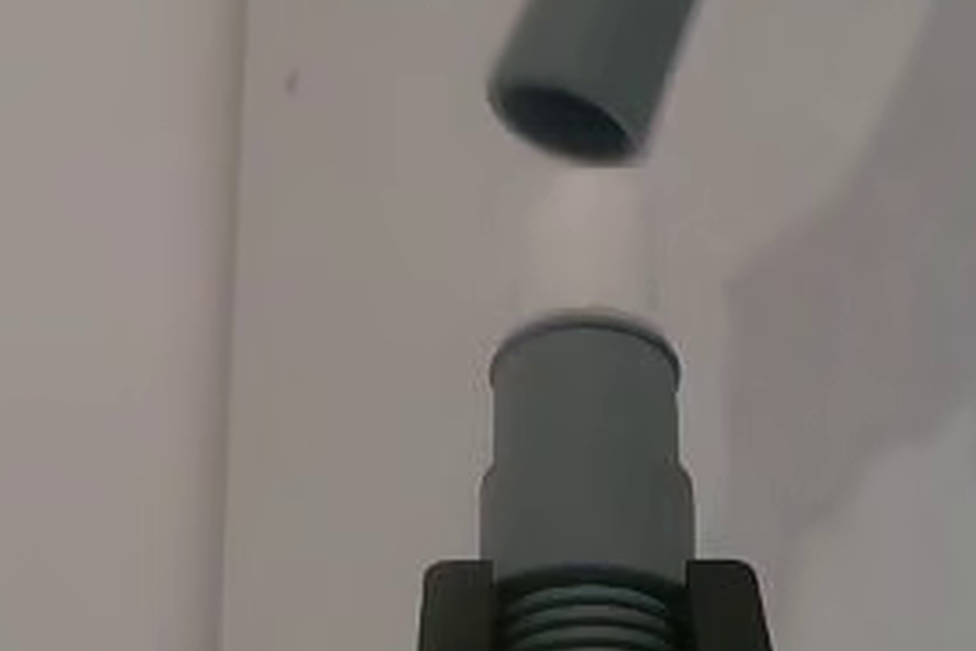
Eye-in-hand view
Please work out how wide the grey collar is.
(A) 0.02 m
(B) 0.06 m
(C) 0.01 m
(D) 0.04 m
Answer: A
